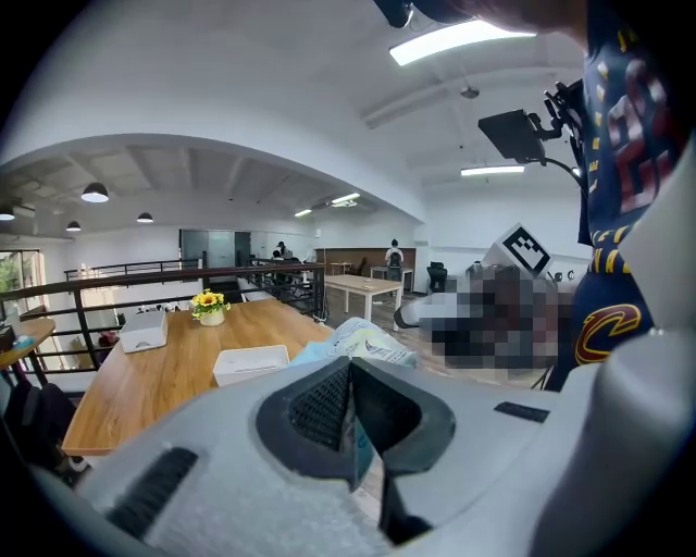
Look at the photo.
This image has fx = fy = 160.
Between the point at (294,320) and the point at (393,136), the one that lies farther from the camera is the point at (393,136).
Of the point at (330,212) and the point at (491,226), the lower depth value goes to the point at (491,226).
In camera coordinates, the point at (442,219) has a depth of 3.85 meters.
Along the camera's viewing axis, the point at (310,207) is 5.67 meters out.
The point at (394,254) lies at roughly 4.33 meters from the camera.
